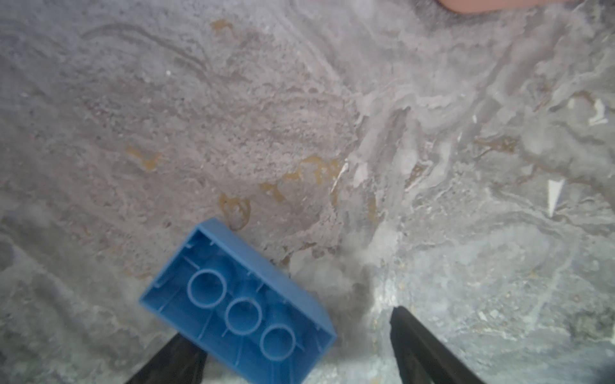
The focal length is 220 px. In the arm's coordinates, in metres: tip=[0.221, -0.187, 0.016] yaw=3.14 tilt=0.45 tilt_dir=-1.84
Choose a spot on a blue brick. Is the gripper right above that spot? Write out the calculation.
Blue brick: pixel (218, 292)
Spot straight below the gripper: (299, 322)
Offset right in the picture ~ -0.031 m
Offset up in the picture ~ 0.021 m
Picture right, in the arm's axes = (cos(yaw), sin(yaw)) = (cos(3.14), sin(3.14)) = (-1.000, 0.002)
Picture up, in the arm's axes = (-sin(yaw), cos(yaw)) = (-0.002, -1.000)
Move = offset right * picture right + offset up * picture up = -0.031 * (-1.000, 0.002) + 0.021 * (-0.002, -1.000) = (0.031, -0.021) m
Goal = tip + move = (0.221, -0.187) + (0.031, -0.021) = (0.252, -0.208) m
Length of the move = sqrt(0.031**2 + (-0.021)**2) = 0.037 m
Lined up (within 0.02 m)? 0.037 >= 0.02, so no
